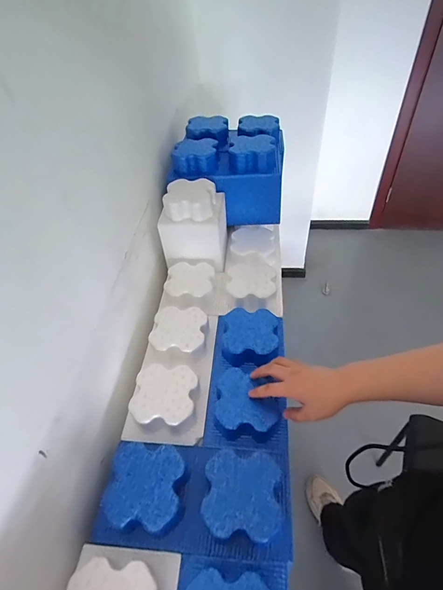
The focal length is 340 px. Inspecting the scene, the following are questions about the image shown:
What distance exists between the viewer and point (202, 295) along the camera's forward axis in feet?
2.592

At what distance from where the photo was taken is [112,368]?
26.54 inches

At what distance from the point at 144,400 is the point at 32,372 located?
0.660 ft

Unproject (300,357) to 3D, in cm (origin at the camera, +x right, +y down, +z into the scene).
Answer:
(51.2, 40.6, 220.3)

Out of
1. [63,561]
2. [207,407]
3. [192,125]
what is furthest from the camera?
[192,125]

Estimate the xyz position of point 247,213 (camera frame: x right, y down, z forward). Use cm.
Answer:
(7.3, -22.9, 95.3)

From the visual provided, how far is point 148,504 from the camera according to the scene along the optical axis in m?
0.497

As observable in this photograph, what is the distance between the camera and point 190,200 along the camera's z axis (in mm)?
788

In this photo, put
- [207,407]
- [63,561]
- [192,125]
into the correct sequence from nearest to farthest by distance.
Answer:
[63,561] < [207,407] < [192,125]

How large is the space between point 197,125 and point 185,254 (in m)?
0.390

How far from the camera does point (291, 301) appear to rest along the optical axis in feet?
6.976

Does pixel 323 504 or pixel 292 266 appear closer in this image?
pixel 323 504

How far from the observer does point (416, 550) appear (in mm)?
430

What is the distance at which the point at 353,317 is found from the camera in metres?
2.180

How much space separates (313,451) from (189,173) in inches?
50.61

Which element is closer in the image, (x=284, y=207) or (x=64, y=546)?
(x=64, y=546)

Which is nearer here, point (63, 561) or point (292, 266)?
point (63, 561)

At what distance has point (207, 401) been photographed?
66.4 cm

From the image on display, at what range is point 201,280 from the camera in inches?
32.38

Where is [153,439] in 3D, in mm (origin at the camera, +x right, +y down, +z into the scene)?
(-122, 260, 612)

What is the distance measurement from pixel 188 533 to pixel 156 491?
0.082 m

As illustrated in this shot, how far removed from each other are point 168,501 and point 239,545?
125 millimetres

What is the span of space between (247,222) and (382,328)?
1.670m
